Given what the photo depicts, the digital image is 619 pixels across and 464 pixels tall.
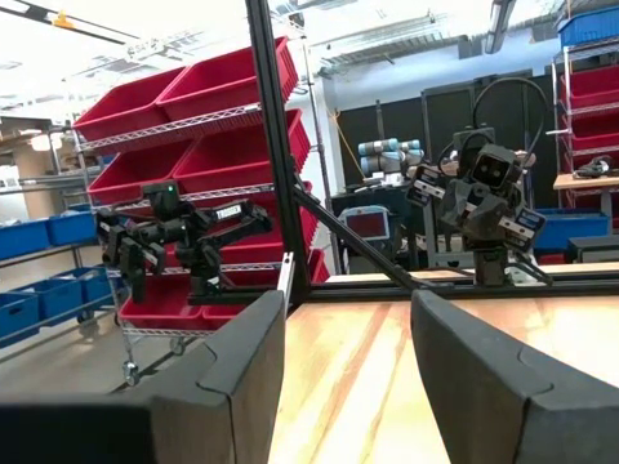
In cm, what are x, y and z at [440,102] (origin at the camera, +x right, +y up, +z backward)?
(133.4, 131.9, -422.9)

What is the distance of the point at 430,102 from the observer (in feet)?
13.981

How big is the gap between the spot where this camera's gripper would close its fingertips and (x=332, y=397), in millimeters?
417

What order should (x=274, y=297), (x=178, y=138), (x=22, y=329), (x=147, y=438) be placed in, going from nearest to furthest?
(x=147, y=438) < (x=274, y=297) < (x=178, y=138) < (x=22, y=329)

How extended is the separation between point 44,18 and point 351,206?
230.1 cm

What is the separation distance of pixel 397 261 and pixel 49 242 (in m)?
2.461

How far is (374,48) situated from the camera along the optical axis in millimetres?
4722

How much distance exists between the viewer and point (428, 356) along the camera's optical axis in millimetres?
94

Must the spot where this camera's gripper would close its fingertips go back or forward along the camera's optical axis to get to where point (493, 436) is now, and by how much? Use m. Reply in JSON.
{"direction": "back", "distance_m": 0.040}

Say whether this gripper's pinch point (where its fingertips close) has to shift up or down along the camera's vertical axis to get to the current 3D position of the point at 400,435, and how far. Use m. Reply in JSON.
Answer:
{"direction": "down", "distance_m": 0.179}

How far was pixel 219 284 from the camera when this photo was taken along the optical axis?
949 millimetres

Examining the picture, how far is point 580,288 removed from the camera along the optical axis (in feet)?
2.193

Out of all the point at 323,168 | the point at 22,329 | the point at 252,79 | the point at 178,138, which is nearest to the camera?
the point at 252,79

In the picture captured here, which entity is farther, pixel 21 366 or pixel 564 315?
pixel 21 366

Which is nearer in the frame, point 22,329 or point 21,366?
point 22,329

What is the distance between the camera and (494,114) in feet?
13.042

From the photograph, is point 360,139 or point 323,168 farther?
point 360,139

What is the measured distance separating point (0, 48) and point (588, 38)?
4.463 m

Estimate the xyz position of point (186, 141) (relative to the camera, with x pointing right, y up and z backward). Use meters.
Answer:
(-0.605, 0.447, -2.048)

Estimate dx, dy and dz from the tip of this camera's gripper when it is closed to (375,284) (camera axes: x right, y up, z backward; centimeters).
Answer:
(12.2, -8.5, -72.2)

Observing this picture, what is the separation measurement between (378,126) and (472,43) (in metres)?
1.484

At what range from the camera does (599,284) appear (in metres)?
0.662

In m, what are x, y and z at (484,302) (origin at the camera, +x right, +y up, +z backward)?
(0.298, -0.120, -0.707)

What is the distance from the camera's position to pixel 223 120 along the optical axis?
1786 mm

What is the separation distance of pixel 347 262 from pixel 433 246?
2.033 ft

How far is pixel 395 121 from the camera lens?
4.376 meters

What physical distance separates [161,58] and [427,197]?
3513 mm
